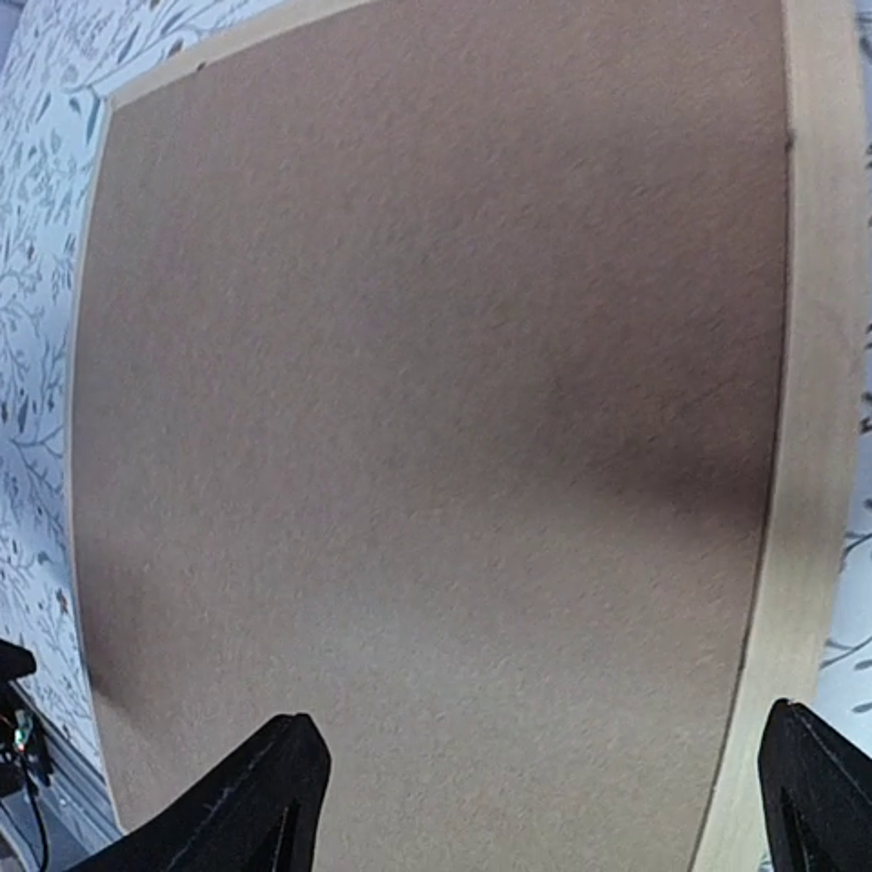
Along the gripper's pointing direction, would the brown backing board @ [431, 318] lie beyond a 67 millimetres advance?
yep

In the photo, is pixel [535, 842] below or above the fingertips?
below

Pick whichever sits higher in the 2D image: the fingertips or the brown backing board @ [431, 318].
the brown backing board @ [431, 318]

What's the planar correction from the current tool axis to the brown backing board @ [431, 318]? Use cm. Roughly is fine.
3 to the left / 4 up

